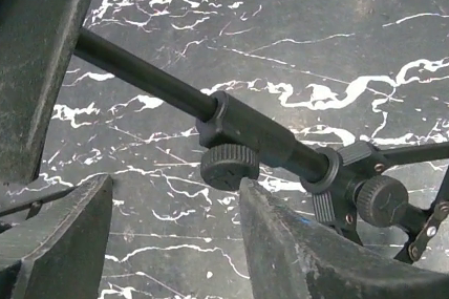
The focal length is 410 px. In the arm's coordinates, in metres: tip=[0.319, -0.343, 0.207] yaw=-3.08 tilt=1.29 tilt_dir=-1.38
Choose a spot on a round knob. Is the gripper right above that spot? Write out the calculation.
Round knob: pixel (382, 200)
Where the gripper would land: (274, 248)
Gap right in the image ~ 0.071 m
Gap up in the image ~ 0.004 m
Image right, in the arm's axes = (cos(yaw), sin(yaw)) = (cos(-3.08), sin(-3.08)) = (-0.998, -0.062)
Image up, in the arm's axes = (-sin(yaw), cos(yaw)) = (0.062, -0.998)
Move = gap right * image right + gap up * image up = 0.071 * (-0.998, -0.062) + 0.004 * (0.062, -0.998) = (-0.071, -0.008) m
Target = tip + move = (0.319, -0.343) + (-0.071, -0.008) = (0.248, -0.351) m
Distance to move = sqrt((-0.071)**2 + (-0.008)**2) = 0.071 m
Lined up (within 0.02 m)? 0.071 >= 0.02, so no
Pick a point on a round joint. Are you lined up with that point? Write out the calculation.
Round joint: pixel (228, 164)
Where the gripper would land: (274, 248)
Gap right in the image ~ 0.017 m, after correcting for the viewing angle (in raw pixels, the point is left of the landing spot)
Gap up in the image ~ 0.011 m
Image right, in the arm's axes = (cos(yaw), sin(yaw)) = (cos(-3.08), sin(-3.08)) = (-0.998, -0.062)
Image up, in the arm's axes = (-sin(yaw), cos(yaw)) = (0.062, -0.998)
Move = gap right * image right + gap up * image up = 0.017 * (-0.998, -0.062) + 0.011 * (0.062, -0.998) = (-0.016, -0.012) m
Target = tip + move = (0.319, -0.343) + (-0.016, -0.012) = (0.303, -0.355) m
Distance to move = sqrt((-0.016)**2 + (-0.012)**2) = 0.02000 m
Lined up (within 0.02 m)? 0.02000 >= 0.02, so no
